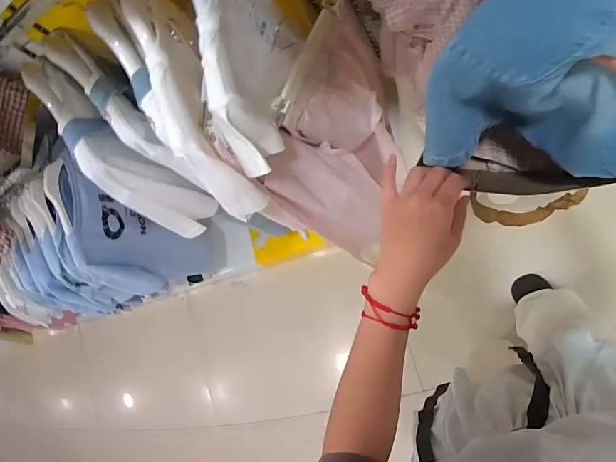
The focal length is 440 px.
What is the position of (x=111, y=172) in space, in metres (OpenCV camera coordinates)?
(-0.276, -0.069, 0.555)

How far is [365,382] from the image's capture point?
14.63 inches

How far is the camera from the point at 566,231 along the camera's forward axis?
3.975 feet

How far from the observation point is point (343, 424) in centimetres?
37.3

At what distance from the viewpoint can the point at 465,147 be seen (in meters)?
0.398

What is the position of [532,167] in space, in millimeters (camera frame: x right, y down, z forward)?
(358, -101, 633)

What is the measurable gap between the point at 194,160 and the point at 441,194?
0.856ft

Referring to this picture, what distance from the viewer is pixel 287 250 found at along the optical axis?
1385 mm

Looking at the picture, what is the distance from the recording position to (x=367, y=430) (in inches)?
14.57

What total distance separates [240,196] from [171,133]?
4.49 inches

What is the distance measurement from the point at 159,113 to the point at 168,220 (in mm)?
279

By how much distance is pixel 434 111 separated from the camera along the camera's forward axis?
34.6cm

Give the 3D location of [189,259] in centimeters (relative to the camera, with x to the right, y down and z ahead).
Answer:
(-34.5, 8.3, 122.5)

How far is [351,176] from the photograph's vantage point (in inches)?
32.59

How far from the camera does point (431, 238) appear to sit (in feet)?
1.226
